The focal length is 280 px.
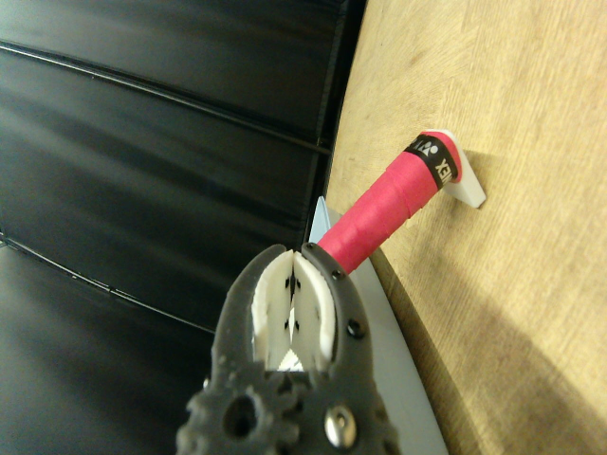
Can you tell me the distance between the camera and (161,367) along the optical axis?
2.260 feet

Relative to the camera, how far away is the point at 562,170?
0.08 metres

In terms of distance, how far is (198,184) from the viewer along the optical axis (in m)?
0.68

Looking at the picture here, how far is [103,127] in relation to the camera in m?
0.69

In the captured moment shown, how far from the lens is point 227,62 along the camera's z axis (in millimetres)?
626

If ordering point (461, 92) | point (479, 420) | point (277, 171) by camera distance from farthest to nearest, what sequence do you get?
point (277, 171), point (461, 92), point (479, 420)

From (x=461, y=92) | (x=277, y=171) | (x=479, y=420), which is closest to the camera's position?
(x=479, y=420)

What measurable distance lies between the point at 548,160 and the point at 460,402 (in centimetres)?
8.9

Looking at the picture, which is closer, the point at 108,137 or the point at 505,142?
the point at 505,142

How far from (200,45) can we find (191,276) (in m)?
0.55

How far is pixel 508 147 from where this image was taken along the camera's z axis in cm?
10.1

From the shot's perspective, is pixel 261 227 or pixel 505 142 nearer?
pixel 505 142

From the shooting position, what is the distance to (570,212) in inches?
2.88

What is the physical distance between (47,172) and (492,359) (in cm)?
99.7

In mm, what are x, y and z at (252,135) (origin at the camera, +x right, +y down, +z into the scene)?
(-82, -168, 646)

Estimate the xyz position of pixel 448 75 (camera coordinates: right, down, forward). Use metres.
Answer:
(0.092, -0.076, 0.159)

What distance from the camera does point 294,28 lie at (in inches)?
23.39

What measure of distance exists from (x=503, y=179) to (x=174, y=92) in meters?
0.70

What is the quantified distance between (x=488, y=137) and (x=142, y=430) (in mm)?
876

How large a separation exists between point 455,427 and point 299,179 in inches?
22.46

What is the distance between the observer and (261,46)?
612 millimetres

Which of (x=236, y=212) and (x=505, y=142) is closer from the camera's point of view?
(x=505, y=142)

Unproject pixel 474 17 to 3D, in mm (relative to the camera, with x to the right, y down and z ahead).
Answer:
(96, -98, 140)
